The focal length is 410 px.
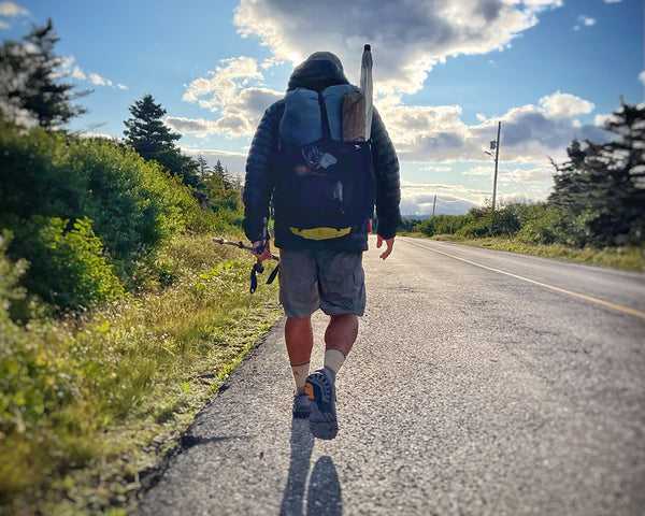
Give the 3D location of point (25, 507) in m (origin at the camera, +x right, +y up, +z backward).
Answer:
(-1.08, -0.90, -1.47)

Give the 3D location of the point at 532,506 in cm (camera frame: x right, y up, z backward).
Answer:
(74, -88, -143)

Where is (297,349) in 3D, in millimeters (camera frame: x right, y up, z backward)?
(-153, -556, -2457)

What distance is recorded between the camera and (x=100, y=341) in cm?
284

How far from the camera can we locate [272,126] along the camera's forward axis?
2396 mm

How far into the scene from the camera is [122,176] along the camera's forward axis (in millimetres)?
4699

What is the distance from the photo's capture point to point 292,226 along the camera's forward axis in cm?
228

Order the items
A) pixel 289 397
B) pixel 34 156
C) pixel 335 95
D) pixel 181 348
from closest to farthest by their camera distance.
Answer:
1. pixel 34 156
2. pixel 335 95
3. pixel 289 397
4. pixel 181 348

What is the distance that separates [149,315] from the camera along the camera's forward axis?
4.36 meters

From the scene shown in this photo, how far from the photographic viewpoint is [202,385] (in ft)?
9.97

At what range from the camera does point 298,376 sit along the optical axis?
2.50 m

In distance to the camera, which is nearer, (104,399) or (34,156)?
(34,156)

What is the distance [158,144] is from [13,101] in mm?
25467

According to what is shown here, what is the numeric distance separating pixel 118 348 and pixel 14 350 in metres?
1.36

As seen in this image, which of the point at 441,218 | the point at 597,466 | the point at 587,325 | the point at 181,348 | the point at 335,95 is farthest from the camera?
the point at 441,218

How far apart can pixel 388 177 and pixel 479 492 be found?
1.68m

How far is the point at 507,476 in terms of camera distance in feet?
5.57

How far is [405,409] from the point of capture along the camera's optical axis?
101 inches

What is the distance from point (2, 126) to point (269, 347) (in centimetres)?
281

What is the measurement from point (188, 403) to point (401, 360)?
5.77ft

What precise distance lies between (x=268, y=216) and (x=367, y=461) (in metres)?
1.48

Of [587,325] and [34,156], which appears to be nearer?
[587,325]

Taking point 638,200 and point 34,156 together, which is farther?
point 34,156
